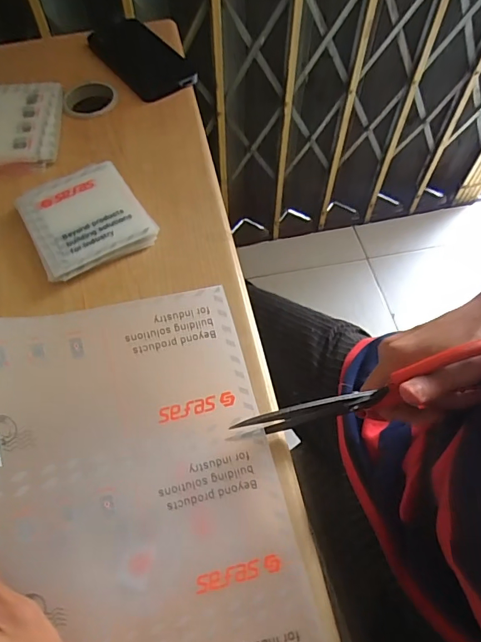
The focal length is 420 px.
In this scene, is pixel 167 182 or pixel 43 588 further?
pixel 167 182

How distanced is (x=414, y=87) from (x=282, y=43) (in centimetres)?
36.2

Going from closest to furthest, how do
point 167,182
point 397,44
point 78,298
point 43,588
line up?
1. point 43,588
2. point 78,298
3. point 167,182
4. point 397,44

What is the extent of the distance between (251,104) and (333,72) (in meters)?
0.228

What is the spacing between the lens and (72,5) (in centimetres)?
77.2

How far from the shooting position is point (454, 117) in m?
1.209

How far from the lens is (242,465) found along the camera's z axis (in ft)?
0.931

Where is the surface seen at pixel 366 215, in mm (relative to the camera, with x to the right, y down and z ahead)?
(410, -339, 1436)

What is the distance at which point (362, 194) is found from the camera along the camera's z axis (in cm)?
140.1

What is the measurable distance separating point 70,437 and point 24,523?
0.191ft

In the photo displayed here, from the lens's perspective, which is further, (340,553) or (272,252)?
(272,252)

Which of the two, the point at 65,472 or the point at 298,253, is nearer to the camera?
the point at 65,472

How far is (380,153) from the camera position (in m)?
1.257

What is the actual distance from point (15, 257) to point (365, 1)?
88.7 centimetres

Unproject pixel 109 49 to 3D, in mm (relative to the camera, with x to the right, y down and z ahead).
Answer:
(-163, -332, 545)

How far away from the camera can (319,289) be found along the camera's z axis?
1.312 m

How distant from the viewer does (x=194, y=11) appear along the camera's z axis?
83.9 centimetres

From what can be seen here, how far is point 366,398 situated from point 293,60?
91.2cm

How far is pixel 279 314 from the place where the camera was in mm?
614

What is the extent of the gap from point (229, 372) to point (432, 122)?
3.892ft

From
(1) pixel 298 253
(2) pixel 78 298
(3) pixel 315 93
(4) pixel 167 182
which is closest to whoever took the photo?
(2) pixel 78 298

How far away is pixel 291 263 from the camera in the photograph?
133.7 cm

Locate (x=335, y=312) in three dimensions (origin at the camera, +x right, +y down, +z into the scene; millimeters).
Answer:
(282, -18, 1290)
